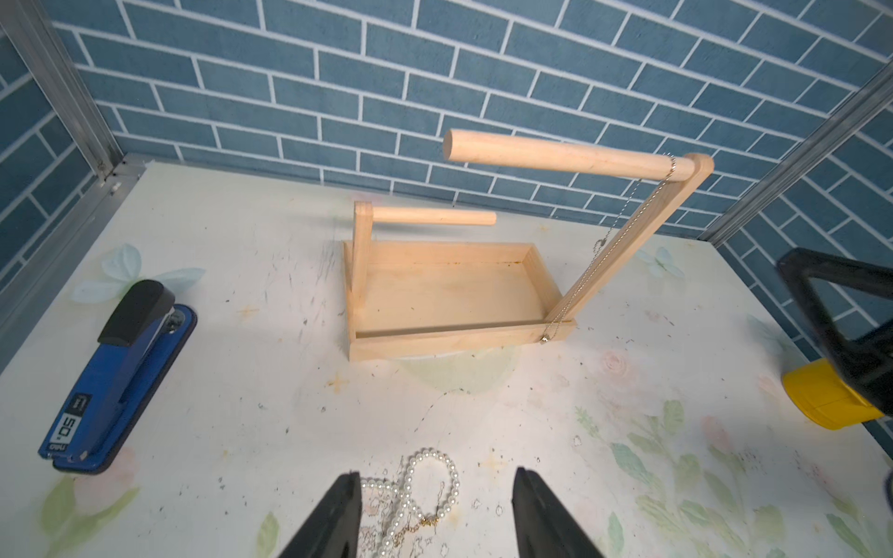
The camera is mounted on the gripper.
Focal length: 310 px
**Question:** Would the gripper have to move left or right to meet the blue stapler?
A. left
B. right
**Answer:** A

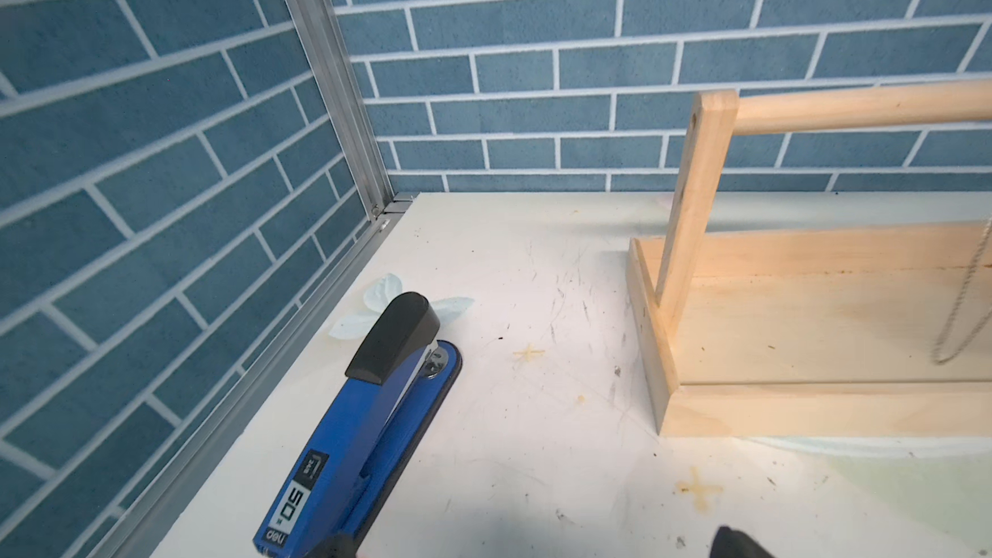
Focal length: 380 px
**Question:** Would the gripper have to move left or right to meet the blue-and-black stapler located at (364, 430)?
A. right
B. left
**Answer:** B

